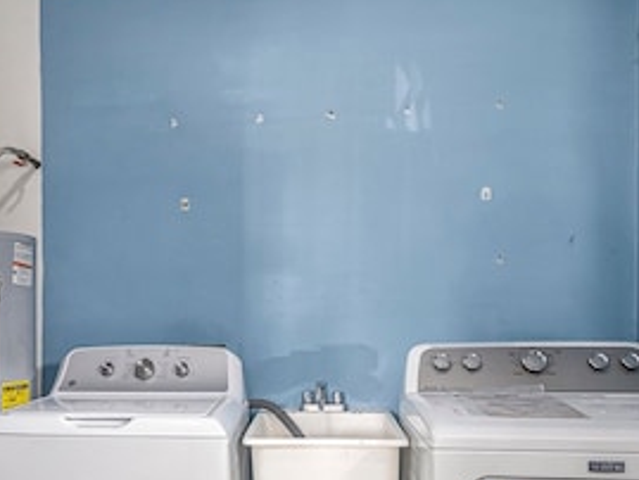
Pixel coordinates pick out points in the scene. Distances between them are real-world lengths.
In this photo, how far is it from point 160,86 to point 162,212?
0.47m

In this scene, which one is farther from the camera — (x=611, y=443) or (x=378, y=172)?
(x=378, y=172)

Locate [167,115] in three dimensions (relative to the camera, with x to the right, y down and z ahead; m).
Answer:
(-0.57, -0.45, 2.49)

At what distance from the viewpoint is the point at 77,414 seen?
5.43 ft

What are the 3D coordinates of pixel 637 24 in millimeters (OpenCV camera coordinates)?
(1006, -681, 2587)

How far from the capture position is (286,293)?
2412 mm

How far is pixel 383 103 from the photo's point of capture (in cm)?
252

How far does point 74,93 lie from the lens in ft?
8.21

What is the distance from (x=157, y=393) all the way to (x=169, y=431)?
56cm

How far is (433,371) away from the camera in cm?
224

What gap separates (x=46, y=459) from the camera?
155 centimetres

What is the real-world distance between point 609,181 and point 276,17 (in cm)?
127

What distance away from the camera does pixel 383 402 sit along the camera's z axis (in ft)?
7.79

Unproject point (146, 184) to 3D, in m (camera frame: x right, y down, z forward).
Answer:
(-0.65, -0.20, 2.46)

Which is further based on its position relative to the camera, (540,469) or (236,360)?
(236,360)

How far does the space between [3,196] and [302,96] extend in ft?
3.89

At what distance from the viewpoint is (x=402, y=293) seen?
7.98ft

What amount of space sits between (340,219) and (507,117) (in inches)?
25.4

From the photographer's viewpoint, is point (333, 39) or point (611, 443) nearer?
point (611, 443)

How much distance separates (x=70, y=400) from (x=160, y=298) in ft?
1.80

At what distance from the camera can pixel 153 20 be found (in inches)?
100
